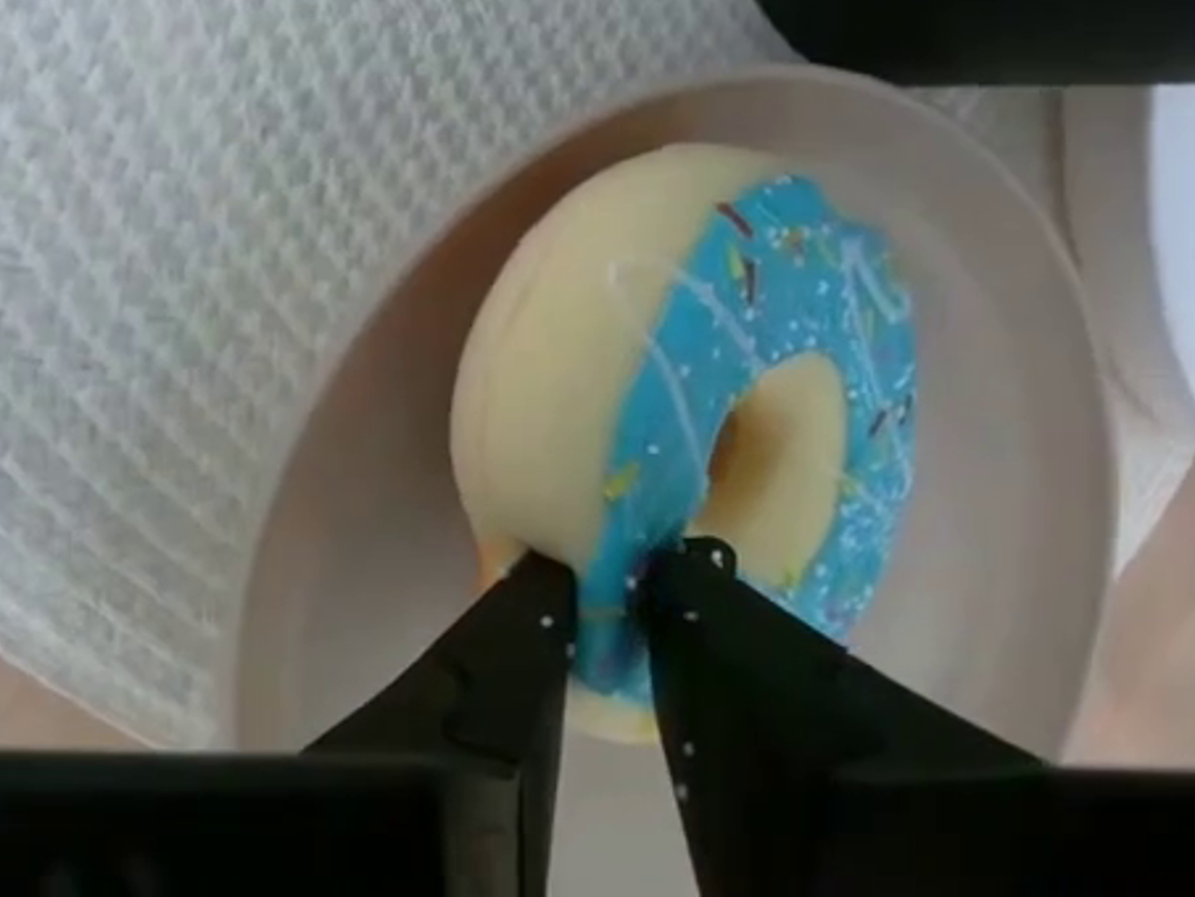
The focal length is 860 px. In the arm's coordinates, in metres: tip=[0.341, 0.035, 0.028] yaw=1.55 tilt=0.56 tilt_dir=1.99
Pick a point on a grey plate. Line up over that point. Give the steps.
Grey plate: at (333, 476)
Going straight down, the gripper lands at: (472, 532)
Offset right in the image ≈ -0.025 m
Offset up in the image ≈ 0.012 m
Image right, in the arm's axes = (cos(yaw), sin(yaw)) = (cos(1.55), sin(1.55)) = (0.021, 1.000)
Image up, in the arm's axes = (-sin(yaw), cos(yaw)) = (-1.000, 0.021)
Move = offset right × image right + offset up × image up = -0.025 × (0.021, 1.000) + 0.012 × (-1.000, 0.021) = (-0.013, -0.025) m
New position = tip + move = (0.341, 0.035) + (-0.013, -0.025) = (0.328, 0.010) m
Length of the move = √((-0.013)² + (-0.025)²) = 0.028 m
Already lined up (within 0.02 m)? 0.028 ≥ 0.02, so no
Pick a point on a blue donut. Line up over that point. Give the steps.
Blue donut: at (708, 423)
Going straight down, the gripper lands at: (472, 532)
Offset right in the image ≈ 0.011 m
Offset up in the image ≈ 0.021 m
Image right, in the arm's axes = (cos(yaw), sin(yaw)) = (cos(1.55), sin(1.55)) = (0.021, 1.000)
Image up, in the arm's axes = (-sin(yaw), cos(yaw)) = (-1.000, 0.021)
Move = offset right × image right + offset up × image up = 0.011 × (0.021, 1.000) + 0.021 × (-1.000, 0.021) = (-0.021, 0.011) m
New position = tip + move = (0.341, 0.035) + (-0.021, 0.011) = (0.320, 0.046) m
Length of the move = √((-0.021)² + 0.011²) = 0.024 m
Already lined up (within 0.02 m)? 0.024 ≥ 0.02, so no
